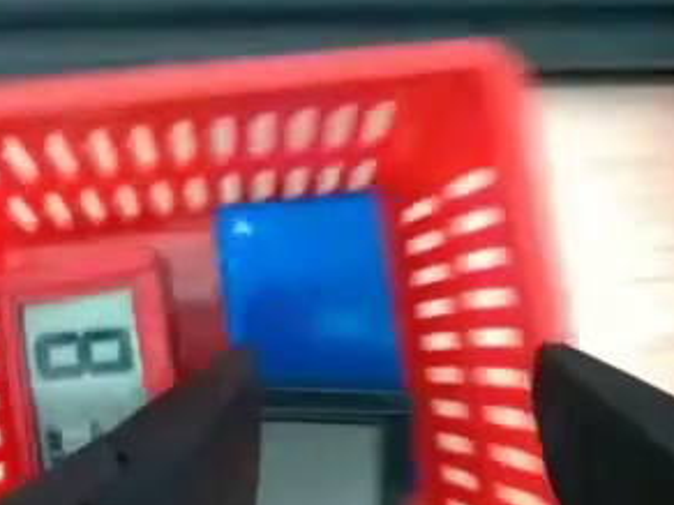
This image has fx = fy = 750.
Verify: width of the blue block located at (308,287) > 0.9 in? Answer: yes
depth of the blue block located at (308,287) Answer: Somewhere near 0.146 m.
